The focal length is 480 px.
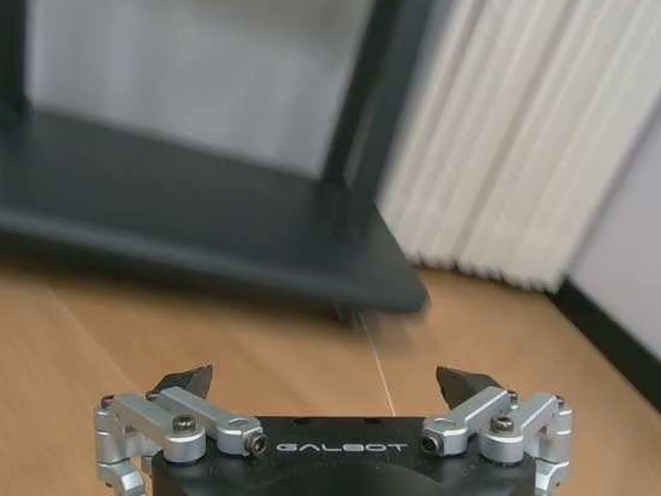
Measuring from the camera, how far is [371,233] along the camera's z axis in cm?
65.2

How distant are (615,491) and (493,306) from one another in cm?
35.5

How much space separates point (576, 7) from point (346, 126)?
36.9cm

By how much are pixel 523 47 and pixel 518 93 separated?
66mm

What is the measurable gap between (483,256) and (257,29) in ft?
1.752

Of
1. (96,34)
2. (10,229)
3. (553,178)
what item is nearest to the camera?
(10,229)

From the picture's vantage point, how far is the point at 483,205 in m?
0.815

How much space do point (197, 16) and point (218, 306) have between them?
0.469 m

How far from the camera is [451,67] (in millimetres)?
724

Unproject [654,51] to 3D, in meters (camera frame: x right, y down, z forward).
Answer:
(0.484, -0.294, 0.748)

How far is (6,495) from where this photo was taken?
289mm

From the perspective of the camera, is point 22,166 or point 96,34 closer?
point 22,166

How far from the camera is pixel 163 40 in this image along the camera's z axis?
2.427 ft

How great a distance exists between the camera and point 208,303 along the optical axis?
55.8 cm

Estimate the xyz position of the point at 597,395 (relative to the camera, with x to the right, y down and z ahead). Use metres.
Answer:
(0.360, 0.201, 0.651)

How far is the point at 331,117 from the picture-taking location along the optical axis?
829 mm

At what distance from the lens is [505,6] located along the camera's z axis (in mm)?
701

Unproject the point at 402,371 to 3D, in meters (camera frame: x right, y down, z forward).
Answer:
(0.084, 0.147, 0.560)

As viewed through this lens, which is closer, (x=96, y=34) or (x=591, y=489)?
(x=591, y=489)

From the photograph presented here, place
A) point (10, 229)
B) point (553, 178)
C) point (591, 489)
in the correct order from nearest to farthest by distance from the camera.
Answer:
1. point (10, 229)
2. point (591, 489)
3. point (553, 178)

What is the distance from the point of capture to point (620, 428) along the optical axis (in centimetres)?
59.6

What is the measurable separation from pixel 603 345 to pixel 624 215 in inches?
8.55

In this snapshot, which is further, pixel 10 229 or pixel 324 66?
pixel 324 66
